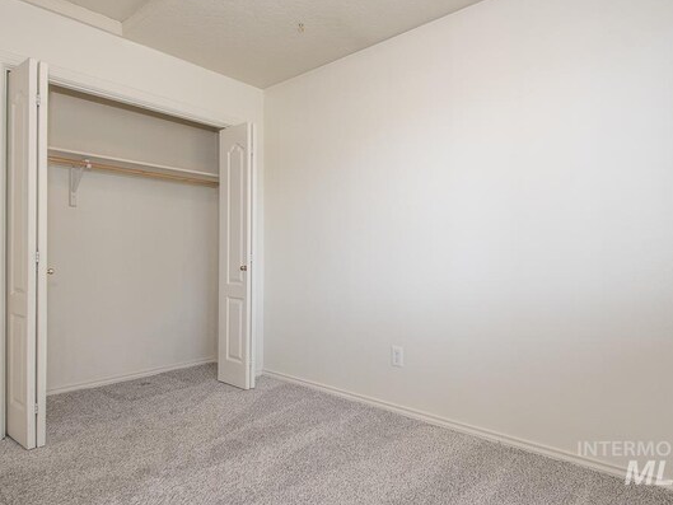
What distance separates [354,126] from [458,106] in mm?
853

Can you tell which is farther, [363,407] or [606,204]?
[363,407]

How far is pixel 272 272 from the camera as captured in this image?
3.93 metres

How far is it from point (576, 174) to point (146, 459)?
2694 mm

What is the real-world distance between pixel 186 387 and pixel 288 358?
2.78 feet

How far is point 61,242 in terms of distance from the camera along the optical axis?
3464mm

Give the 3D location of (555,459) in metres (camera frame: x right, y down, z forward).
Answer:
(1.16, 1.10, 2.27)

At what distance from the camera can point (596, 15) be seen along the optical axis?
2204mm

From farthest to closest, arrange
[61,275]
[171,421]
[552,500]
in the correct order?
1. [61,275]
2. [171,421]
3. [552,500]

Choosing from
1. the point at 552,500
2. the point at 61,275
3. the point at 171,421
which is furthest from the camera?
the point at 61,275

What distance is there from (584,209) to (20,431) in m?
3.27

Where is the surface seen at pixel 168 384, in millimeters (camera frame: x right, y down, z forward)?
(-1381, 1090, 3624)

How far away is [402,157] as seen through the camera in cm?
299

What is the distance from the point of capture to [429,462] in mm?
2254

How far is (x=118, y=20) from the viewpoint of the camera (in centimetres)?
303

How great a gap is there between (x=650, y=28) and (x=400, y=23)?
55.8 inches

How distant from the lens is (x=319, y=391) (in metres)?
3.47

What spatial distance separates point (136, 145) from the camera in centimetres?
390

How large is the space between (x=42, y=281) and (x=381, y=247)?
6.75ft

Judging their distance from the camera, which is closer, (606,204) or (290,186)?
(606,204)

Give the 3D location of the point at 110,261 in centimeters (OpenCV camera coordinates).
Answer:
(-191, 8, 373)

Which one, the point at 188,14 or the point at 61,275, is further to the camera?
the point at 61,275

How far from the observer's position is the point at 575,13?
227 centimetres
